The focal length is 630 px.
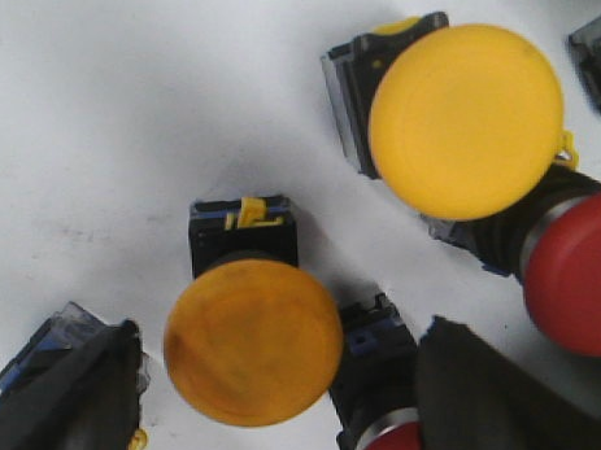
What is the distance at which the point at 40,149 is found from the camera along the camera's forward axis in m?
0.187

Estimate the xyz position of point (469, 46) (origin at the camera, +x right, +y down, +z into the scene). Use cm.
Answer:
(3.2, -3.4, 12.1)

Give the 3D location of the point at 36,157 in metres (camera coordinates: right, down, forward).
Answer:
(-0.078, -0.020, 0.188)

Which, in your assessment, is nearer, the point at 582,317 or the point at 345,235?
the point at 582,317

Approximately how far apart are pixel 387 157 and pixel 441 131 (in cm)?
1.1

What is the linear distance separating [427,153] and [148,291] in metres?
0.114

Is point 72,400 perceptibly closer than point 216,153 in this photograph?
Yes

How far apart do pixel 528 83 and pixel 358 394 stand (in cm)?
9.5

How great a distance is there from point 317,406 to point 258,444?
2.5 cm

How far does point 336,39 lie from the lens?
19.0 cm

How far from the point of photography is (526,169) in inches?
5.05

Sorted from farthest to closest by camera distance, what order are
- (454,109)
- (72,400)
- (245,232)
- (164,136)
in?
(164,136), (245,232), (454,109), (72,400)

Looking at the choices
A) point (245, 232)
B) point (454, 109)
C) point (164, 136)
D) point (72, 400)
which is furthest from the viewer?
point (164, 136)

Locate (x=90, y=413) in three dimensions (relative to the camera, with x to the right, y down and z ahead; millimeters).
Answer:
(-31, 28, 94)

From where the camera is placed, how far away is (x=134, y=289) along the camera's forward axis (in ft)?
0.668

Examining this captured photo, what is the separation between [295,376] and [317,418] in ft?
0.321

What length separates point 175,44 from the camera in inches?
7.26

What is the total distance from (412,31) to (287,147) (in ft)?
0.188

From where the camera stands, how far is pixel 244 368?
134 millimetres

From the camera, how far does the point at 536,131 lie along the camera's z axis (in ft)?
0.415

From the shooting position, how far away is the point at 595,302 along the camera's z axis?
138mm

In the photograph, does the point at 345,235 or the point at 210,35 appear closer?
the point at 210,35

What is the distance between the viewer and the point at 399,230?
21.0 centimetres
